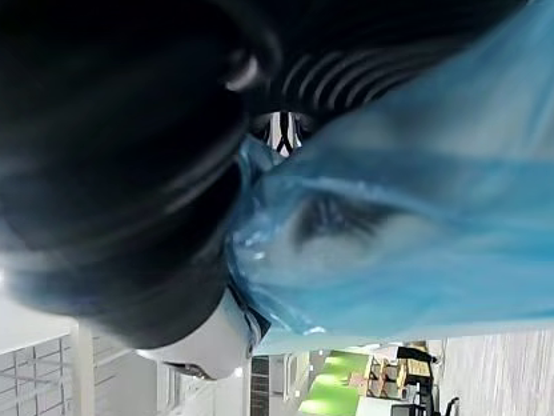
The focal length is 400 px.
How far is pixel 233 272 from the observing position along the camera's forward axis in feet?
0.292

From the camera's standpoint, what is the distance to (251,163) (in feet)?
0.264

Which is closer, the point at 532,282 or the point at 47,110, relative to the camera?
the point at 47,110

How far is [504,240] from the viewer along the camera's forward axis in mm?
90

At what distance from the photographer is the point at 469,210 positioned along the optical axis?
80 mm

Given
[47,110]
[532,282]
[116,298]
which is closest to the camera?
[47,110]

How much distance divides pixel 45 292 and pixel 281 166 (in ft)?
0.160

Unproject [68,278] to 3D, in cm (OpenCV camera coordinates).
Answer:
(-3.3, 1.1, 6.4)

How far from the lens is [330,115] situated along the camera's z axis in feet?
0.234

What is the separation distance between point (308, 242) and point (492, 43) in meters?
0.047

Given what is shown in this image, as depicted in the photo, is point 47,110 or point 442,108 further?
point 442,108

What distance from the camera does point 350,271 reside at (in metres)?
0.086

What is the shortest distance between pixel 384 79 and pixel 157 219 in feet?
0.138

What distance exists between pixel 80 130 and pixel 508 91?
0.068 m

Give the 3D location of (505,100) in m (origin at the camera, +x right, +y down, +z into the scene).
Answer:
(0.040, -0.019, 0.073)

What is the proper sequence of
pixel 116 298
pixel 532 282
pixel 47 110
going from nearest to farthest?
pixel 47 110 < pixel 116 298 < pixel 532 282

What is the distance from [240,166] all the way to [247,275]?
0.090ft

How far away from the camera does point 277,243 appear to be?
0.280ft

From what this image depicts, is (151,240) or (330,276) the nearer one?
(151,240)

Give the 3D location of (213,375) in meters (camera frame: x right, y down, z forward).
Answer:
(-0.017, 0.043, 0.101)

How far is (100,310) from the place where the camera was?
71 millimetres

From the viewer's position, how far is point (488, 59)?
0.069m

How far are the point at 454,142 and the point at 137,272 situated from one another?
0.199 feet
